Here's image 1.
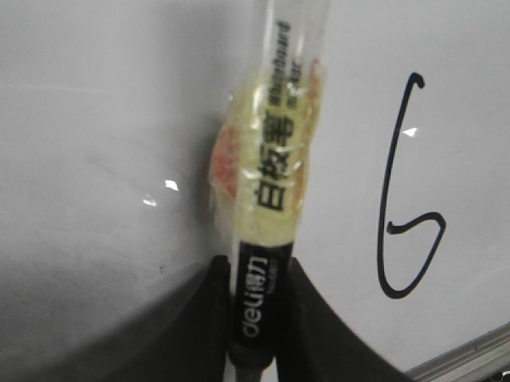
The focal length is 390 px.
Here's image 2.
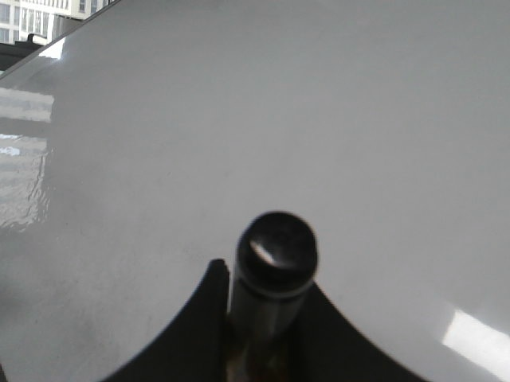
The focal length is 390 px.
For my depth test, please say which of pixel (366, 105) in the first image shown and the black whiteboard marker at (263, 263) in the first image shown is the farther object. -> pixel (366, 105) in the first image shown
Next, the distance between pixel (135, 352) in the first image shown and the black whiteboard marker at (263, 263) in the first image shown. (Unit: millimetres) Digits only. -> 54
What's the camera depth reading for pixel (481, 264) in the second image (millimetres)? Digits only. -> 252
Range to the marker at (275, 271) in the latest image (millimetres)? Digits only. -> 66
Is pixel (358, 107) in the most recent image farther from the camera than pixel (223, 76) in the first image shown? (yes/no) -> Yes.
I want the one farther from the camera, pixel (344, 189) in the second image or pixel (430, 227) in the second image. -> pixel (344, 189) in the second image
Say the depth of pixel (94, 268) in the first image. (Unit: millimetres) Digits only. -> 102
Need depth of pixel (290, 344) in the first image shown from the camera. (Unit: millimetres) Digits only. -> 84
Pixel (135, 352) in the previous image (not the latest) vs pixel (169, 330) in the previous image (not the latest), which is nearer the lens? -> pixel (169, 330) in the previous image (not the latest)
